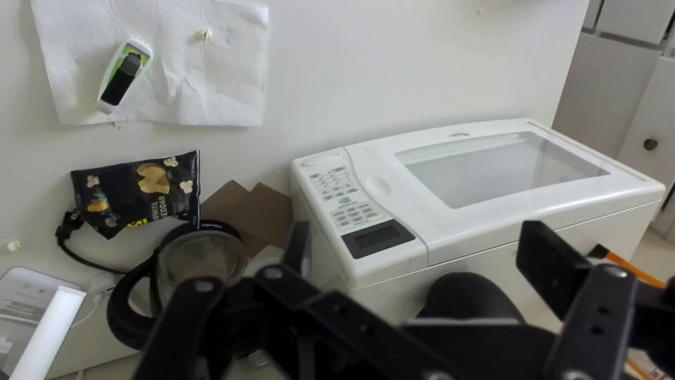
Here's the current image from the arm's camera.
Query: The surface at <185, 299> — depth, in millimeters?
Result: 101
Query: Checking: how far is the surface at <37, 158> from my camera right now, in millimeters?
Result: 542
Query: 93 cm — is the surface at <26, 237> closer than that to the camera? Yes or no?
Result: yes
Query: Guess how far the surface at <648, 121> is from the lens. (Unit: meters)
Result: 1.034
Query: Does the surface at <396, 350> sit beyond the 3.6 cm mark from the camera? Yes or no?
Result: yes
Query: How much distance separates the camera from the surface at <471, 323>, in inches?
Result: 3.8
